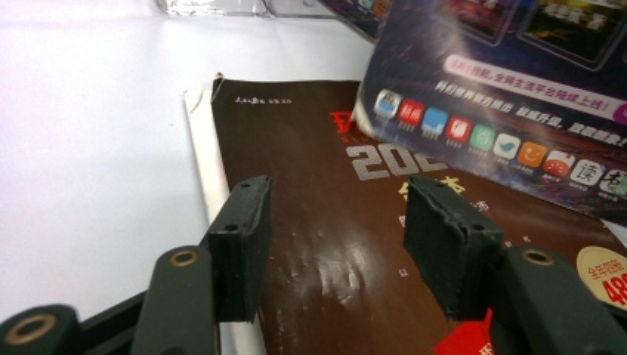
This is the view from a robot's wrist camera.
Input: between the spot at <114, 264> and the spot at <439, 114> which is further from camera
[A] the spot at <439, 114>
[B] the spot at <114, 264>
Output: [A]
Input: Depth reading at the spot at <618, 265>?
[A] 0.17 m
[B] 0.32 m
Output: [A]
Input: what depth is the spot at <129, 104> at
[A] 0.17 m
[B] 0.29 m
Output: [A]
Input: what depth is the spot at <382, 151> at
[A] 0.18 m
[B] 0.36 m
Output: [A]
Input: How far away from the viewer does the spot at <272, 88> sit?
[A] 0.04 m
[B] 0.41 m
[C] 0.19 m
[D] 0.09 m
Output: [C]
